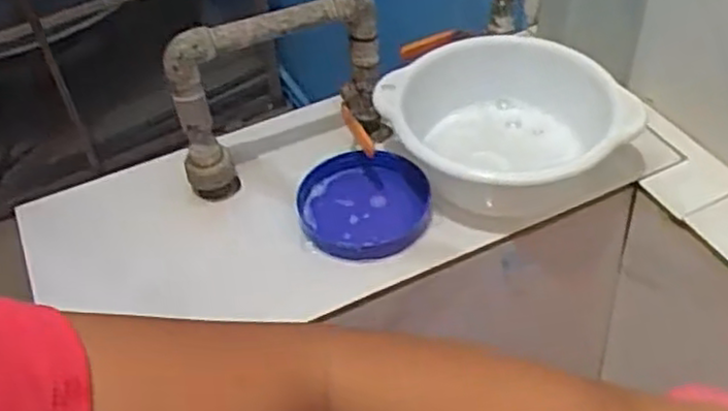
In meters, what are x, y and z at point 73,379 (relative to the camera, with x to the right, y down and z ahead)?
(-0.099, 0.060, 0.258)

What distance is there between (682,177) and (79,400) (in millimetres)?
602

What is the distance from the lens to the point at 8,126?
1902 millimetres

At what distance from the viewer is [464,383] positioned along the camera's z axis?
0.341 meters

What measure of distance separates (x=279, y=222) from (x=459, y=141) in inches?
7.68

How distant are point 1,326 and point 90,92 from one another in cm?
169.0

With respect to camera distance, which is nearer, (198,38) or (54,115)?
(198,38)

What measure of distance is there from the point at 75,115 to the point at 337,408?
1720 mm

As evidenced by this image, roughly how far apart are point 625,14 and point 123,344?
0.615 meters

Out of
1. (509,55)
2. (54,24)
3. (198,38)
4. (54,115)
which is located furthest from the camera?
(54,115)

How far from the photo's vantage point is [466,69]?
0.741 metres

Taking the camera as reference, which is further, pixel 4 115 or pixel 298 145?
pixel 4 115

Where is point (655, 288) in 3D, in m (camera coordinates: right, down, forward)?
(0.295, 0.084, 0.762)

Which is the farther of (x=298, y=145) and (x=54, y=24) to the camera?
(x=54, y=24)

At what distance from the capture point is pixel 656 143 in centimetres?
72.9

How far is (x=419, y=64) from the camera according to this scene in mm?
737

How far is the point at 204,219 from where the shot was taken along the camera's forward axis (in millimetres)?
744

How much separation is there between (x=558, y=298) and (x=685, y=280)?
0.129 metres

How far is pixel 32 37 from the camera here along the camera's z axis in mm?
1693

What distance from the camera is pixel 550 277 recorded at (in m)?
0.789

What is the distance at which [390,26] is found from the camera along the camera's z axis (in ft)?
5.334

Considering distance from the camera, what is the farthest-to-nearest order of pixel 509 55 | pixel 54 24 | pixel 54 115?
1. pixel 54 115
2. pixel 54 24
3. pixel 509 55

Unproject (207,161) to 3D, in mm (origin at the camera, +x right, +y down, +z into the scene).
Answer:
(-144, -40, 693)
